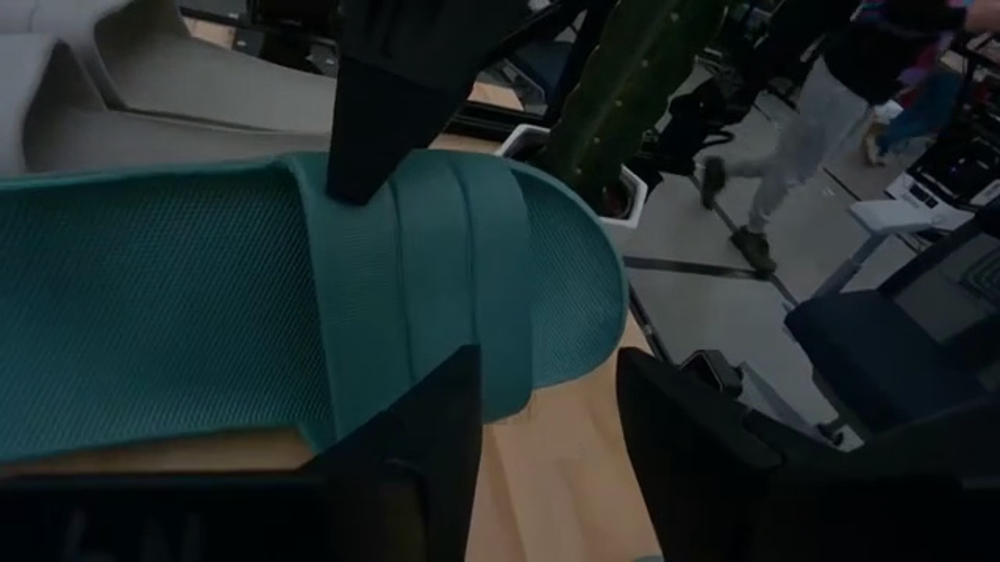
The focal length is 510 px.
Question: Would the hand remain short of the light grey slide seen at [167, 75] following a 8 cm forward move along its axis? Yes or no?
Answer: yes

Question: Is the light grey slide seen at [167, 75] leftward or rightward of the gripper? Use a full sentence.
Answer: In the photo, the light grey slide seen at [167, 75] is found to the left of the gripper.

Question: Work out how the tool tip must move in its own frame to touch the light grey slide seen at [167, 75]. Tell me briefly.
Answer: Go 19.7 cm left, 7.0 cm up and 20.3 cm forward.

